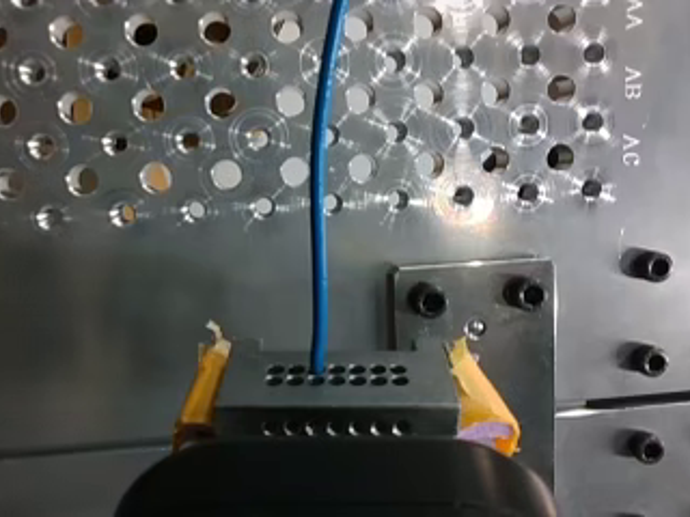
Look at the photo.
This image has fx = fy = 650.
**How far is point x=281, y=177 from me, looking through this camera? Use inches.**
~7.5 inches

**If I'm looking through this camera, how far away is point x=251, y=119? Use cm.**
~18.6 centimeters

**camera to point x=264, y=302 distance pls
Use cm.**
~19.3 centimeters

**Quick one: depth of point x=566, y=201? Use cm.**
~20.2 centimeters

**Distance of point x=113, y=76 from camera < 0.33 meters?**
Yes

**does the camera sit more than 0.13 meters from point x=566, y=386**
Yes

